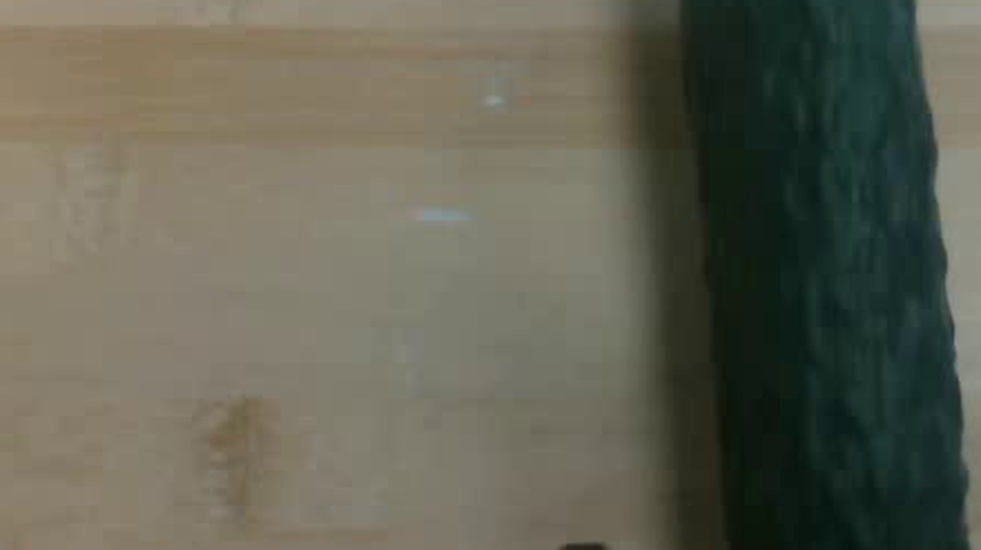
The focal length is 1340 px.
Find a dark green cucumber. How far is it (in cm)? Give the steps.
Location: (812, 128)
Edge pixels: (711, 331), (949, 309)
Size in pixels = sqrt((949 - 711)^2 + (331 - 309)^2) = 239 px
True size: about 3.6 cm
Distance from the camera = focal length * true size / size in pixels = 1340 * 3.6 / 239 = 20.2 cm
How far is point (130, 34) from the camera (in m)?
0.260
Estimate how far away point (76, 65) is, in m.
0.259
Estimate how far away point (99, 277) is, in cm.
24.9
